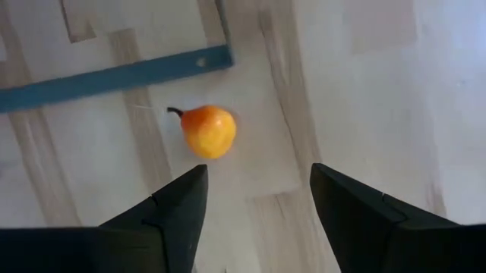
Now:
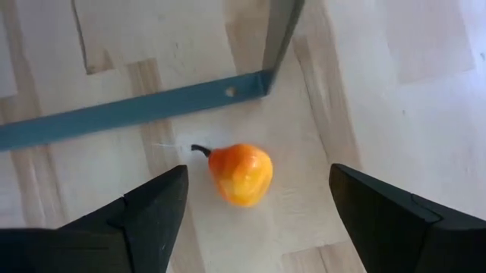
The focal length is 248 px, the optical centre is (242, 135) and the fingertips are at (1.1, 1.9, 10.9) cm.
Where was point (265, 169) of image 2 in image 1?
[227, 127]
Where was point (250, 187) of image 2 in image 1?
[215, 142]
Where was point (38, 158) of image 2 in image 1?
[32, 117]
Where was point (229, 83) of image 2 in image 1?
[200, 55]
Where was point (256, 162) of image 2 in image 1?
[219, 121]
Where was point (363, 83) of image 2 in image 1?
[318, 52]
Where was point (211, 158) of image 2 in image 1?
[183, 119]
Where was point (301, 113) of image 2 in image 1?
[263, 79]
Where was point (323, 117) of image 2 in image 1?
[282, 83]
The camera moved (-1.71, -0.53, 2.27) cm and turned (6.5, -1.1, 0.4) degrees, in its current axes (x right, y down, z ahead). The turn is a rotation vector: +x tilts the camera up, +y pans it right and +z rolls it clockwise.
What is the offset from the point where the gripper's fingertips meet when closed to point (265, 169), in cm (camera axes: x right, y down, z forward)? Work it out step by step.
Same point in image 1: (227, 127)
Lens distortion: small
Without the rotation = (227, 127) rotated by (-6.5, 1.1, -0.4) degrees = (232, 155)
Parallax in x = 232 - 265 = -33 px
Pixels from centre = 232 - 242 = -10 px
Depth = (focal length × move right - pixels from centre × move ahead) / parallax = (248 × (-1.71) - (-10) × 2.27) / (-33) = (-424.08 - (-22.7)) / (-33) = -401.38 / (-33) = 12.2 cm
Right of the camera = (x - centre x) × depth / focal length = (265 - 242) × 12.2 / 248 = 1.1 cm
Down from the camera = (y - centre y) × depth / focal length = (169 - 135) × 12.2 / 248 = 1.7 cm
Offset = (right, down, depth) - fingertips = (1.1, 1.7, 12.2) - (1.1, 1.9, 10.9) = (0.0, -0.2, 1.3) cm
Would closing now pinch that exact spot? maybe
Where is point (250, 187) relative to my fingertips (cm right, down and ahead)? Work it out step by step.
Same point in image 1: (215, 142)
Lens distortion: small
Without the rotation = (215, 142) rotated by (-6.5, 1.1, -0.4) degrees = (220, 171)
Parallax in x = 220 - 250 = -30 px
Pixels from centre = 220 - 242 = -22 px
Depth = (focal length × move right - pixels from centre × move ahead) / parallax = (248 × (-1.71) - (-22) × 2.27) / (-30) = (-424.08 - (-49.94)) / (-30) = -374.14 / (-30) = 12.5 cm
Right of the camera = (x - centre x) × depth / focal length = (250 - 242) × 12.5 / 248 = 0.4 cm
Down from the camera = (y - centre y) × depth / focal length = (187 - 135) × 12.5 / 248 = 2.6 cm
Offset = (right, down, depth) - fingertips = (0.4, 2.6, 12.5) - (1.1, 1.9, 10.9) = (-0.7, 0.7, 1.6) cm
Would closing now pinch that exact spot? maybe
